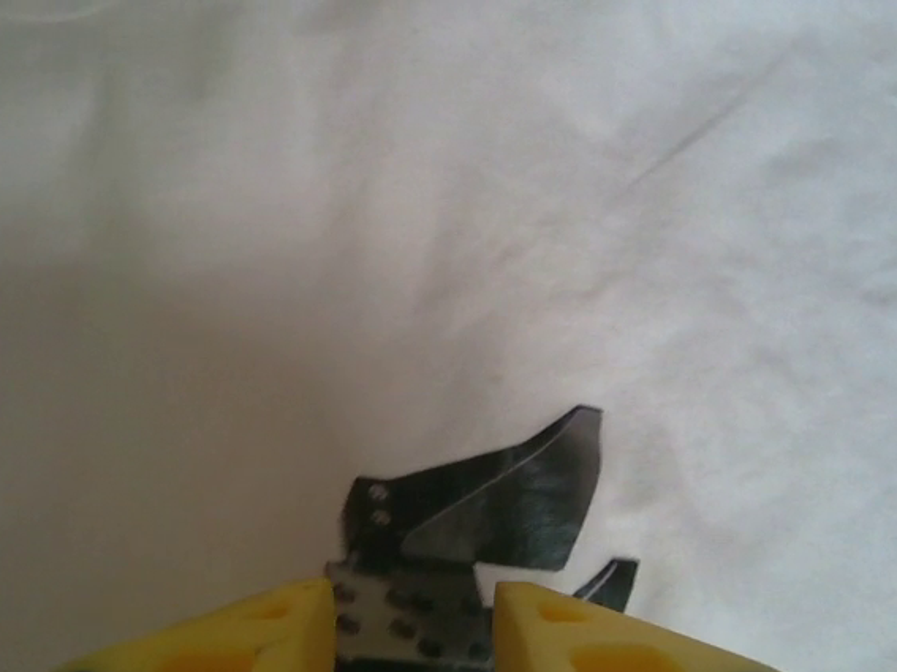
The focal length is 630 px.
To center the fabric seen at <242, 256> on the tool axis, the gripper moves 3.1 cm to the left and 4.3 cm up.
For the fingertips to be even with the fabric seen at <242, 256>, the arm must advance 4.2 cm.
